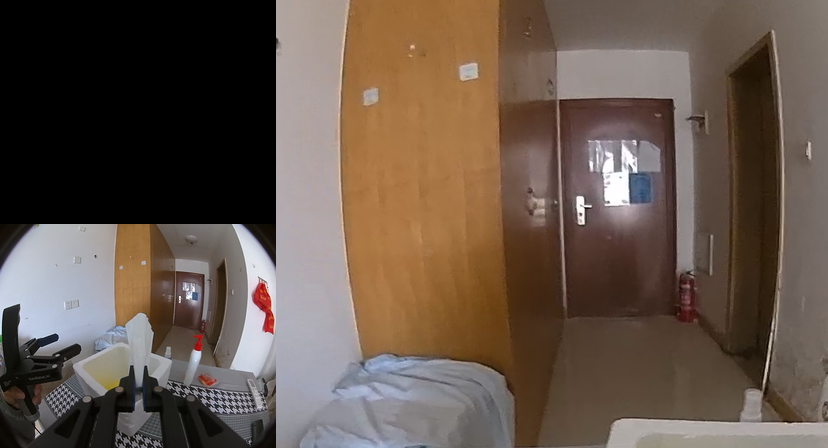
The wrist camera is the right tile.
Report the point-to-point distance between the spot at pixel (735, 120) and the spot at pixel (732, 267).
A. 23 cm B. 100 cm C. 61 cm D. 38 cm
B
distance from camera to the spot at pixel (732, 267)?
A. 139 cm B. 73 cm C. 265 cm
C
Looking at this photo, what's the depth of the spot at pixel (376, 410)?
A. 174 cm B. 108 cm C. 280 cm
B
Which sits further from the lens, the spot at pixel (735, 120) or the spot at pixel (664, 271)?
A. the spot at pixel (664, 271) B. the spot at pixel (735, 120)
A
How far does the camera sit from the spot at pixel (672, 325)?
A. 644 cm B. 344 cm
B
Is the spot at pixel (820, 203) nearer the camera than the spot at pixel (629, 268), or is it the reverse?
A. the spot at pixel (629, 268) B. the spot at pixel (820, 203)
B
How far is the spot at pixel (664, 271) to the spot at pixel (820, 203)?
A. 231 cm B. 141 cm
A
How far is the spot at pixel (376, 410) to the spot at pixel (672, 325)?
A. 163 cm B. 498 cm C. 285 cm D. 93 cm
C
